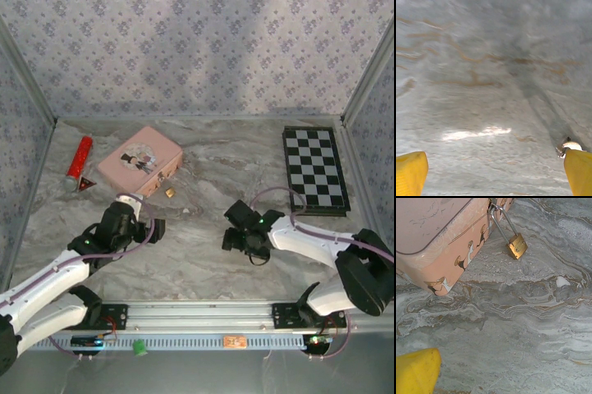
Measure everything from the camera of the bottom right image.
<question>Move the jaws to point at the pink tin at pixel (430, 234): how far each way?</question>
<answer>77 millimeters to the left / 61 millimeters up.</answer>
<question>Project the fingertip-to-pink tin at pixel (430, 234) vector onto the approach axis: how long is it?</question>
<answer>Approx. 75 millimeters.</answer>
